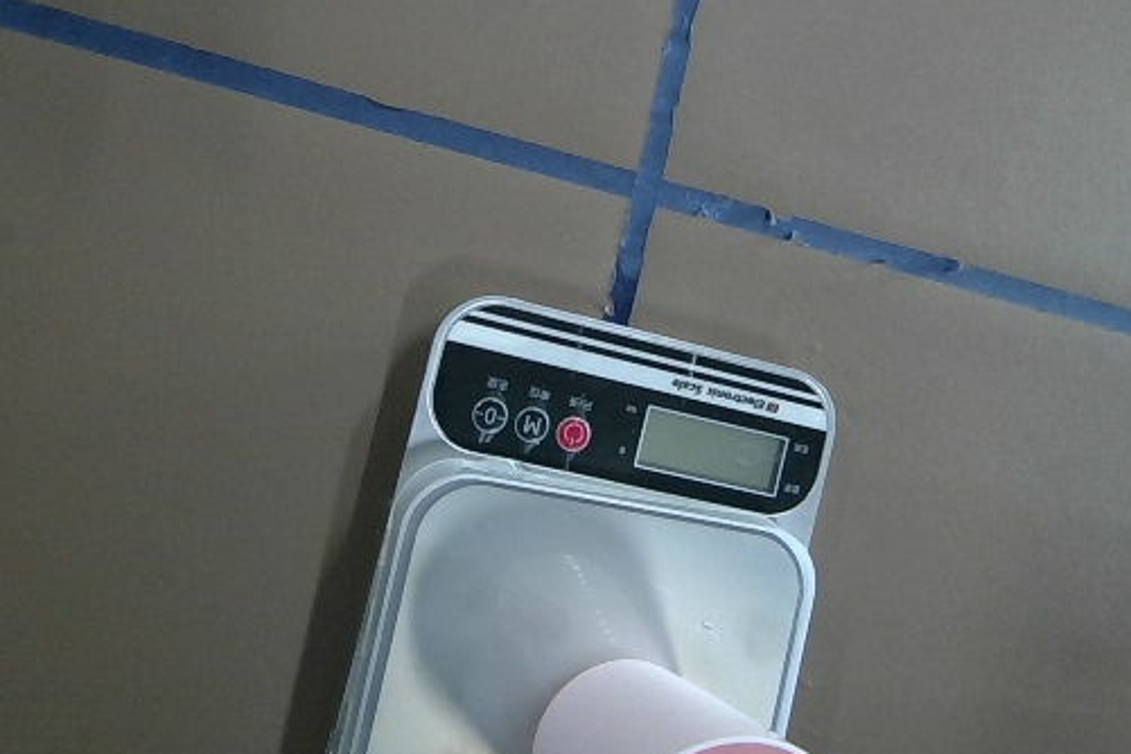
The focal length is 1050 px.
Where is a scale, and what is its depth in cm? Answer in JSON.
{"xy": [610, 484], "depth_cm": 35.3}
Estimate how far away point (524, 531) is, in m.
0.33
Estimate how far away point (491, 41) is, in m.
0.36
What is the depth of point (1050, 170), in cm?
42.1
